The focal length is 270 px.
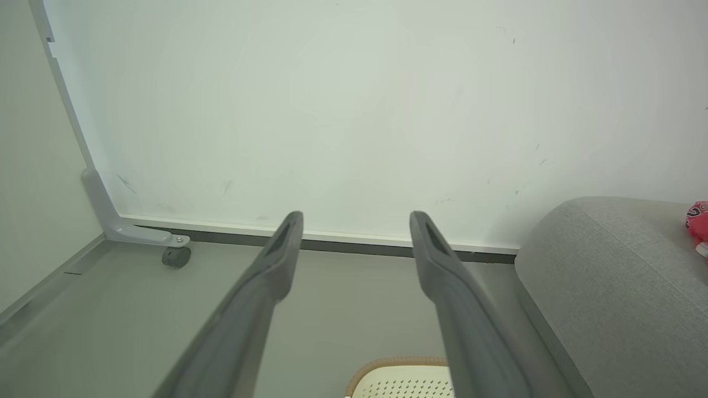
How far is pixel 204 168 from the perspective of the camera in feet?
2.179

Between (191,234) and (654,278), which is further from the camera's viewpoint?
(191,234)

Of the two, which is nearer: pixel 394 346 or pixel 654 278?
pixel 654 278

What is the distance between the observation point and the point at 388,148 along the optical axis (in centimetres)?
64.5

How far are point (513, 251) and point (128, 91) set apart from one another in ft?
3.548

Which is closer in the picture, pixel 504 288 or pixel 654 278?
pixel 654 278

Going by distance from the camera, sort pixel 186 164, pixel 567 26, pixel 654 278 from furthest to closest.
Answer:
pixel 186 164, pixel 567 26, pixel 654 278

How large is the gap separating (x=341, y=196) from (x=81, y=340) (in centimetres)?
64.4

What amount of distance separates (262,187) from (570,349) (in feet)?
2.496

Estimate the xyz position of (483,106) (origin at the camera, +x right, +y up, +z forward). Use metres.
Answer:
(0.284, 0.235, 0.592)

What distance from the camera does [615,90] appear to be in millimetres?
571

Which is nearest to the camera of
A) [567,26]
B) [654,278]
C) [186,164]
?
[654,278]

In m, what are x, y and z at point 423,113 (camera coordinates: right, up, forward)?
(0.154, 0.221, 0.600)

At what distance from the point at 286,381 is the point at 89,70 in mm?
758

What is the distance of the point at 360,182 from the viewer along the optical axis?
69.6cm

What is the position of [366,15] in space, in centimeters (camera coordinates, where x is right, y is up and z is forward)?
(2.2, 37.1, 49.6)

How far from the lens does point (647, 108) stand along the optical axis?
59.0 cm

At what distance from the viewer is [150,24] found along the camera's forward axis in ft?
1.612

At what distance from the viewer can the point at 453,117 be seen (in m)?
0.605

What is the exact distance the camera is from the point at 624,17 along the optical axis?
491 millimetres

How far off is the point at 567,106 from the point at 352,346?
726mm

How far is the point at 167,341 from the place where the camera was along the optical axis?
1.788 feet

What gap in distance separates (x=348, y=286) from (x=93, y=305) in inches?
23.65
